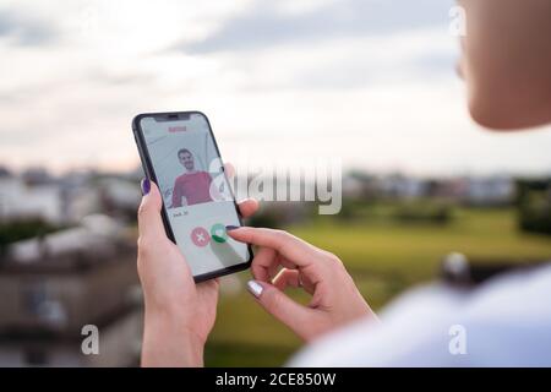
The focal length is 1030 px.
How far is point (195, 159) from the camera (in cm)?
86.1
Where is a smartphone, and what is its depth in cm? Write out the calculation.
Location: (192, 190)
Edges: (162, 113), (224, 273)
Span in the image = √((224 − 162)² + (273 − 113)²) = 172 px
True span ≈ 14.2 cm
Depth = focal length × true span / span in the image = 1030 × 14.2 / 172 = 85.0 cm
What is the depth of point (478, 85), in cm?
64.7
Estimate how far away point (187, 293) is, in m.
0.766
